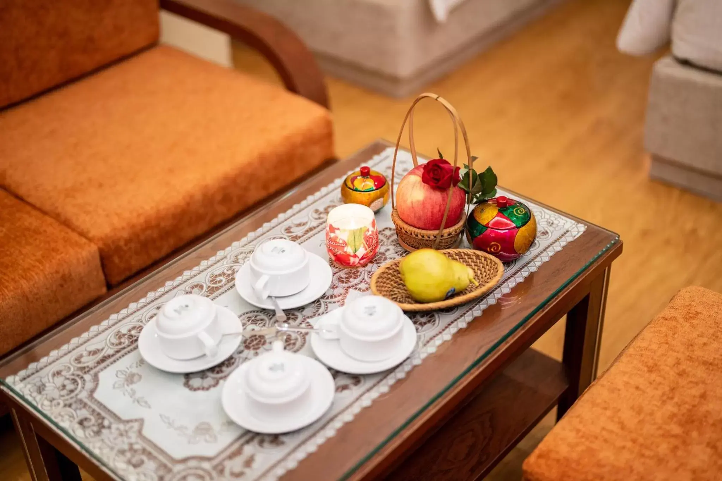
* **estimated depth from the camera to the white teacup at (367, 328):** 1.53m
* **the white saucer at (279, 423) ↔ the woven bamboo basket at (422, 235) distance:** 0.37m
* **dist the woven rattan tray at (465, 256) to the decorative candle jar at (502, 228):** 0.07m
